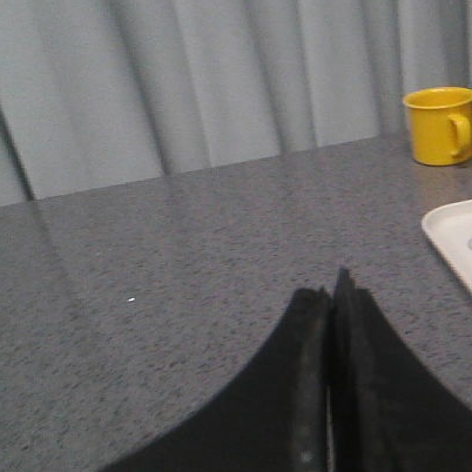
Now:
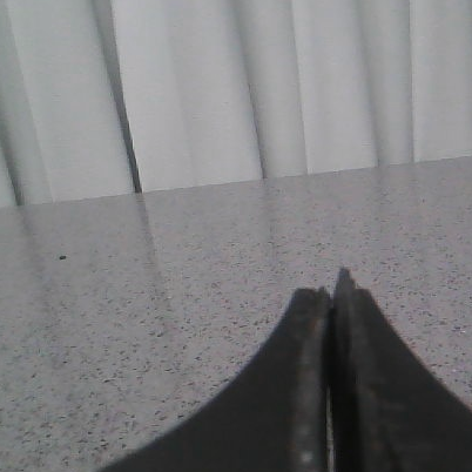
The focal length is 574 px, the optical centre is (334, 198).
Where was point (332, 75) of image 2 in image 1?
[227, 66]
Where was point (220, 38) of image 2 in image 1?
[101, 32]
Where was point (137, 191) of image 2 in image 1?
[27, 198]
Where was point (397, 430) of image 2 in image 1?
on the gripper
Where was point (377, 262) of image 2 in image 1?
[287, 279]
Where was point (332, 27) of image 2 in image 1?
[222, 17]
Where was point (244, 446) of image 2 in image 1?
on the gripper
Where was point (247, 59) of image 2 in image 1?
[133, 52]
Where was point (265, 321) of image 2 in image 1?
[182, 362]
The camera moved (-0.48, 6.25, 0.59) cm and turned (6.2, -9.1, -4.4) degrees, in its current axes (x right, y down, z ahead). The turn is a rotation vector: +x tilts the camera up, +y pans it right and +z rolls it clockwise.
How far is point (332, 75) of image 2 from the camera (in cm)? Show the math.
Match in image 1: (227, 66)
Lens distortion: small
Corrected for the turn = (227, 66) rotated by (-6.2, 9.1, 4.4) degrees = (328, 128)
Disparity in y = 128 - 75 = 53 px
Pixels from centre = 128 - 198 = -70 px
Depth = (focal length * move down - pixels from centre * move ahead) / disparity = (574 * 6.25 - (-70) * 0.59) / 53 = (3587.5 - (-41.3)) / 53 = 3628.8 / 53 = 68.5 cm
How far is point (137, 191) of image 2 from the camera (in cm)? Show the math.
Match in image 1: (27, 198)
Lens distortion: small
Corrected for the turn = (27, 198) rotated by (-6.2, 9.1, 4.4) degrees = (134, 240)
Disparity in y = 240 - 191 = 49 px
Pixels from centre = 240 - 198 = 42 px
Depth = (focal length * move down - pixels from centre * move ahead) / disparity = (574 * 6.25 - 42 * 0.59) / 49 = (3587.5 - 24.78) / 49 = 3562.72 / 49 = 72.7 cm
